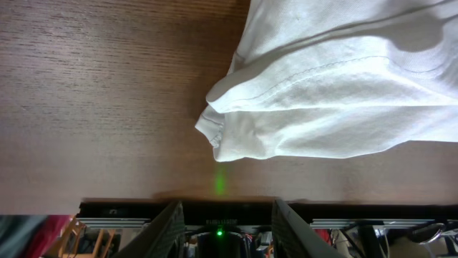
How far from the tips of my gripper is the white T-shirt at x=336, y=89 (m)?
around 0.08 meters

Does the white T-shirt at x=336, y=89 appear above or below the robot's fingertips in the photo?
above

